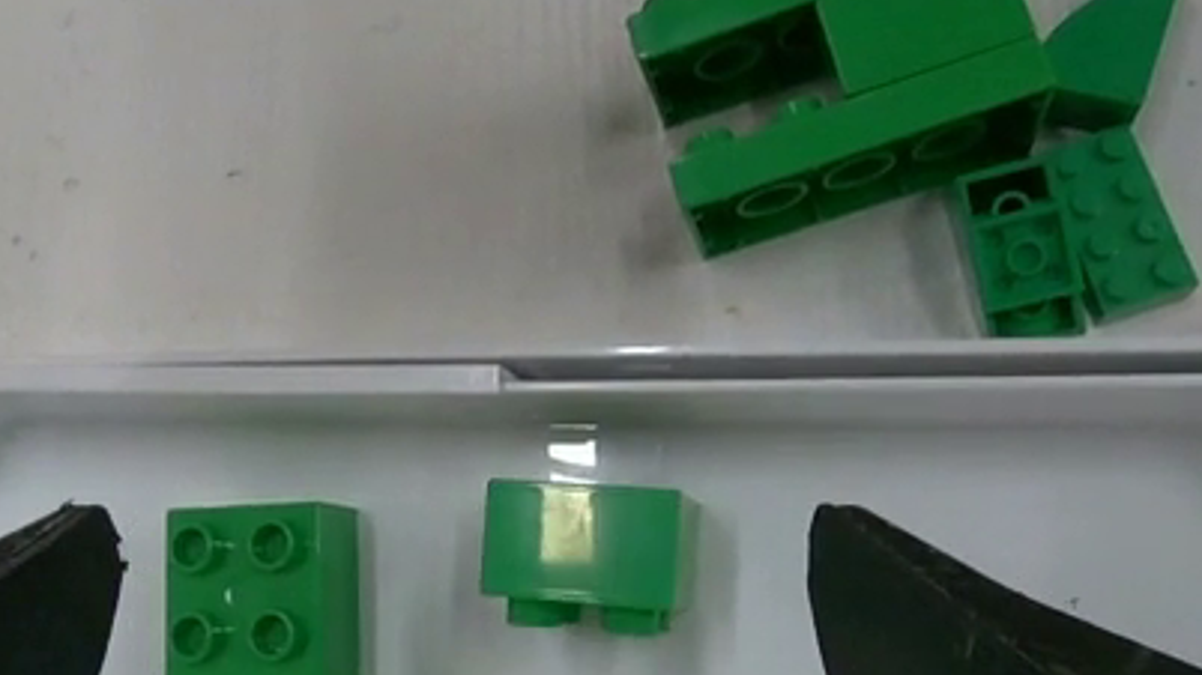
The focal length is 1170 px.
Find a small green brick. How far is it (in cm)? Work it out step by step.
Location: (1131, 252)
Opposite edges: (1093, 135), (1147, 309)
Size in the image = √((1147 − 1093)² + (309 − 135)²) = 182 px
Actual size ≈ 3.3 cm
Distance = focal length × actual size ÷ size in the image = 1170 × 3.3 ÷ 182 = 21.2 cm
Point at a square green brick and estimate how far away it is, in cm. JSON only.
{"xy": [898, 28], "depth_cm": 19.5}
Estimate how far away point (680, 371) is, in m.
0.188
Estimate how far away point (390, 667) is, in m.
0.226
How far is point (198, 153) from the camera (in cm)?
26.8
